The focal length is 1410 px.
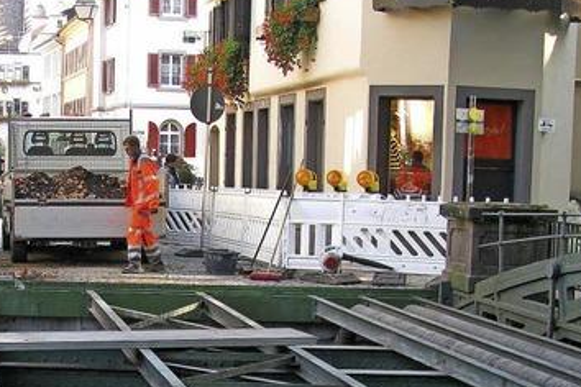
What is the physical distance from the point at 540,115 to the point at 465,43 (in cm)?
184

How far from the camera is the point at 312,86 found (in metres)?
25.4

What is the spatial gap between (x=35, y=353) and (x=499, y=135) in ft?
43.0

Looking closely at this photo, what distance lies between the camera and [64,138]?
876 inches

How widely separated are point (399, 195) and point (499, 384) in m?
12.5

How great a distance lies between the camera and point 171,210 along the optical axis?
89.7 ft

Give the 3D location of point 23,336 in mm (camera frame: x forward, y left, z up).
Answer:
(9778, 1871, -1007)

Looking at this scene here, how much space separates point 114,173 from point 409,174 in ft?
15.1

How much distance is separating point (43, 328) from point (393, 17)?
1068 cm

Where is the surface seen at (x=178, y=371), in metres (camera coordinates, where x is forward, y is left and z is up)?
(9.68, 0.78, -1.23)

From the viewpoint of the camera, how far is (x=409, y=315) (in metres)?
12.1

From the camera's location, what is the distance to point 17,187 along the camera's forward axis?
66.3ft

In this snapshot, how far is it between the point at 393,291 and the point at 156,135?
44155 millimetres

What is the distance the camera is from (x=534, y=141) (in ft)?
72.4

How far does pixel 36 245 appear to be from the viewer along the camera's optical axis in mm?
19987

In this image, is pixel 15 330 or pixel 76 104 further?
pixel 76 104

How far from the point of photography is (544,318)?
37.3ft

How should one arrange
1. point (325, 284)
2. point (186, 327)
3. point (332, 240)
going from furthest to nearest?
point (332, 240), point (325, 284), point (186, 327)

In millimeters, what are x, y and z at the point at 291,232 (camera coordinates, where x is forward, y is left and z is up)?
(19900, -11, -544)

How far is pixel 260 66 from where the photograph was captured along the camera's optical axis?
96.7 ft

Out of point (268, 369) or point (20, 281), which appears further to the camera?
point (20, 281)

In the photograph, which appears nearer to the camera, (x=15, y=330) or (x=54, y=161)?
(x=15, y=330)

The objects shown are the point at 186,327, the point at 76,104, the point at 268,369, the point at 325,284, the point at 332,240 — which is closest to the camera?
the point at 268,369
